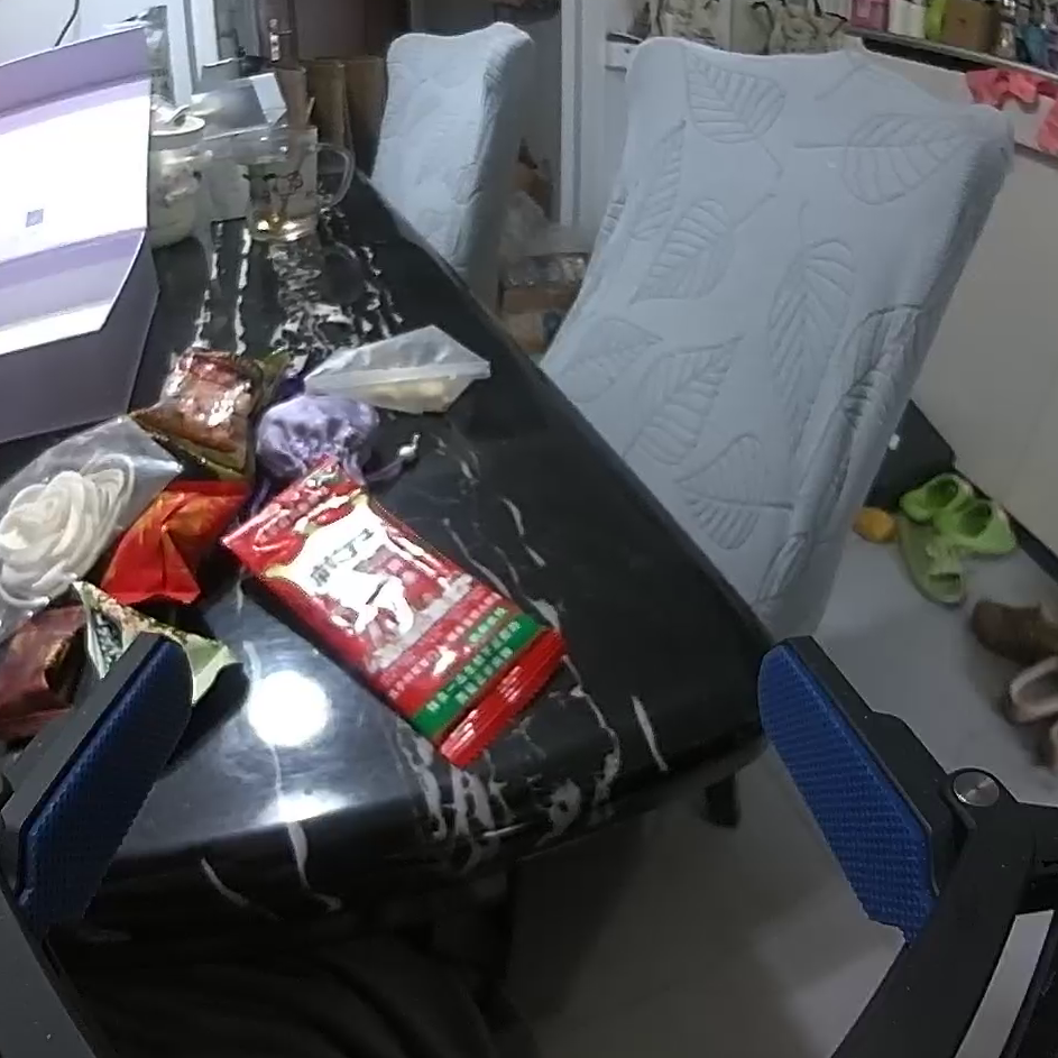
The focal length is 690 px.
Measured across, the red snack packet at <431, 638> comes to 52 mm.
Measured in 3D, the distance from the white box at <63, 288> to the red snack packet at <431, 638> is 497 mm.
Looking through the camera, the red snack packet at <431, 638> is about 229 mm away.
